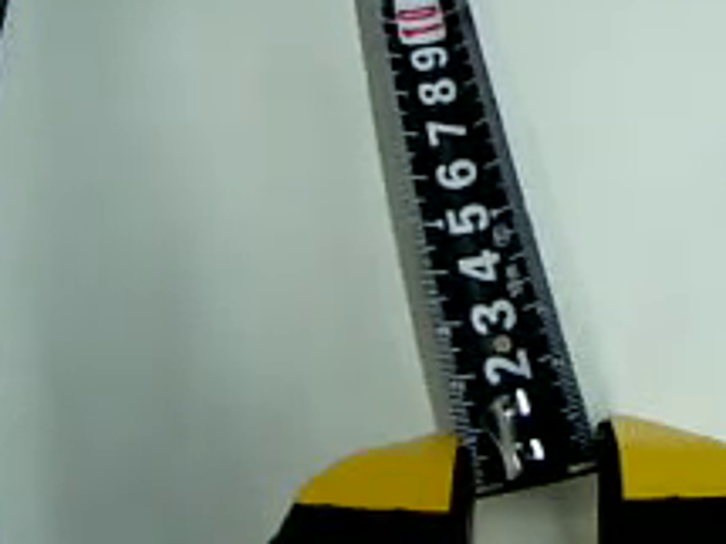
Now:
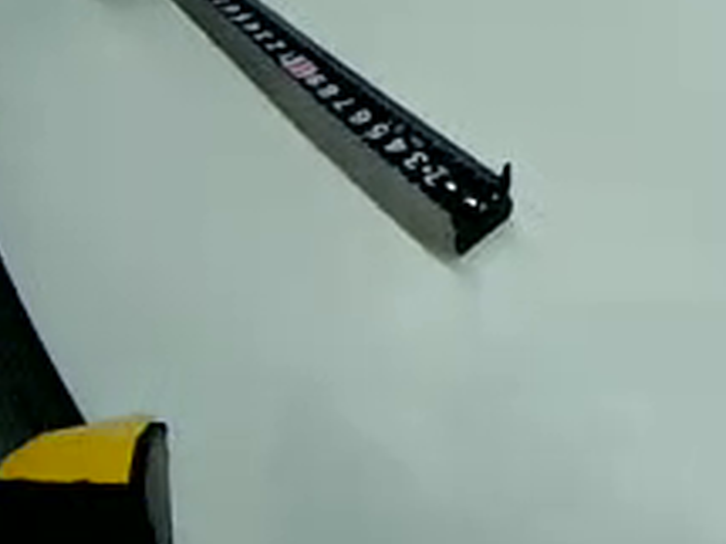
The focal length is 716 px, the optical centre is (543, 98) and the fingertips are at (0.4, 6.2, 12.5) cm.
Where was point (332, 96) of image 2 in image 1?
[437, 104]
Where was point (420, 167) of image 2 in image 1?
[495, 325]
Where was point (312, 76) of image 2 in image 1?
[429, 47]
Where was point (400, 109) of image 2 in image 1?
[516, 193]
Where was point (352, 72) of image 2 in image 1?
[490, 70]
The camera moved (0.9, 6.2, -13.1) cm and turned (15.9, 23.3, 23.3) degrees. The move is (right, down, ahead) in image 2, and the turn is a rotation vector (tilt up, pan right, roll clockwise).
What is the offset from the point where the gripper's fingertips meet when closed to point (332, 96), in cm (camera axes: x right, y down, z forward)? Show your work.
Same point in image 1: (437, 104)
Lens distortion: small
Corrected for the turn = (437, 104) rotated by (-15.9, -23.3, -23.3) degrees = (152, 444)
Disparity in y = 444 - 96 = 348 px
Pixels from centre = 444 - 98 = 346 px
Depth = (focal length * move down - pixels from centre * move ahead) / disparity = (716 * 6.2 - 346 * (-13.1)) / 348 = (4439.2 - (-4532.6)) / 348 = 8971.8 / 348 = 25.8 cm
Right of the camera ≈ -7.8 cm
Down from the camera ≈ -0.1 cm
Offset = (right, down, depth) - fingertips = (-7.8, -0.1, 25.8) - (0.4, 6.2, 12.5) = (-8.2, -6.3, 13.3) cm
Between the fingers? no
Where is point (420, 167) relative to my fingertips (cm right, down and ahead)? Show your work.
Same point in image 1: (495, 325)
Lens distortion: small
Corrected for the turn = (495, 325) rotated by (-15.9, -23.3, -23.3) degrees = (324, 674)
Disparity in y = 674 - 167 = 507 px
Pixels from centre = 674 - 98 = 576 px
Depth = (focal length * move down - pixels from centre * move ahead) / disparity = (716 * 6.2 - 576 * (-13.1)) / 507 = (4439.2 - (-7545.6)) / 507 = 11984.8 / 507 = 23.6 cm
Right of the camera = (x - centre x) * depth / focal length = (420 - 543) * 23.6 / 716 = -4.1 cm
Down from the camera = (y - centre y) * depth / focal length = (167 - 98) * 23.6 / 716 = 2.3 cm
Offset = (right, down, depth) - fingertips = (-4.1, 2.3, 23.6) - (0.4, 6.2, 12.5) = (-4.5, -3.9, 11.1) cm
Between the fingers? no
